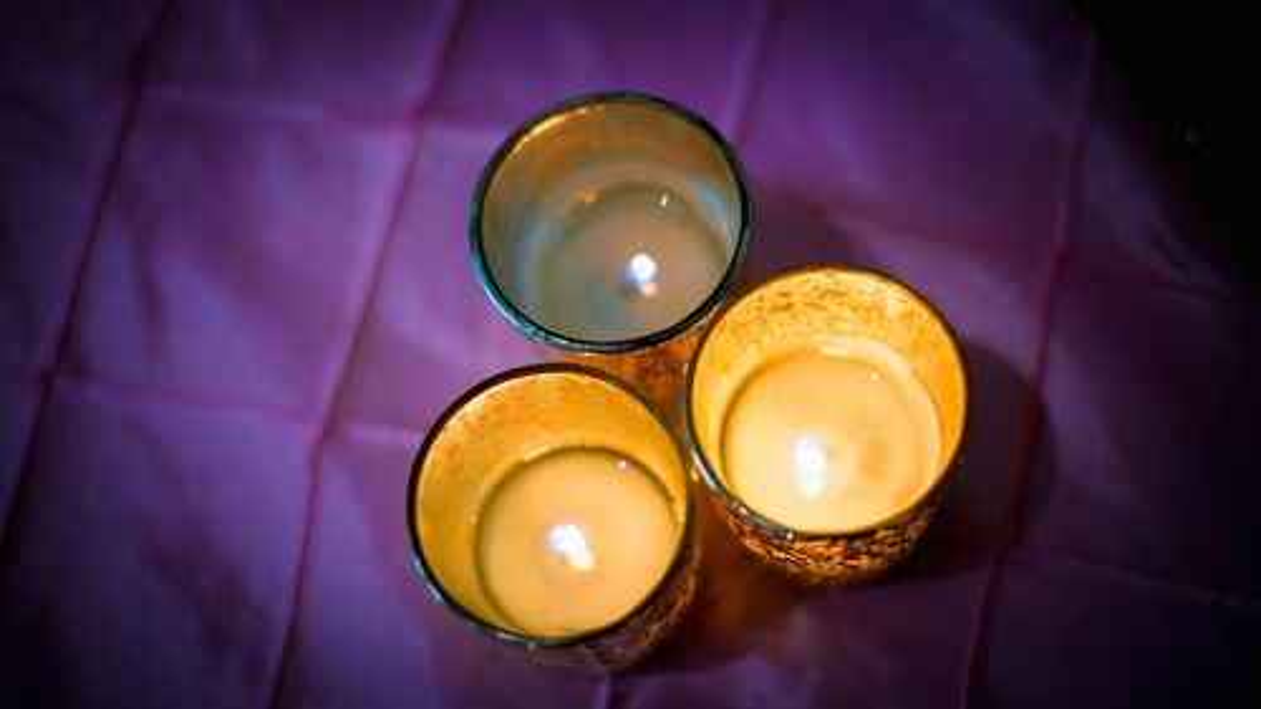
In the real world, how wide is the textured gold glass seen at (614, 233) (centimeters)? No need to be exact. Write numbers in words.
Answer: Seven centimetres
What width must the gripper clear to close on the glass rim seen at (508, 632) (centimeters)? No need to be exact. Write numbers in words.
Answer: Seven centimetres
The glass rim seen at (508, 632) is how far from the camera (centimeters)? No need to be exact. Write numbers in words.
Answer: Forty centimetres
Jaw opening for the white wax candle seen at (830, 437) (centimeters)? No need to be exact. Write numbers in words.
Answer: Six centimetres
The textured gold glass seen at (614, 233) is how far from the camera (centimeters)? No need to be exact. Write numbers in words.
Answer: Forty-eight centimetres
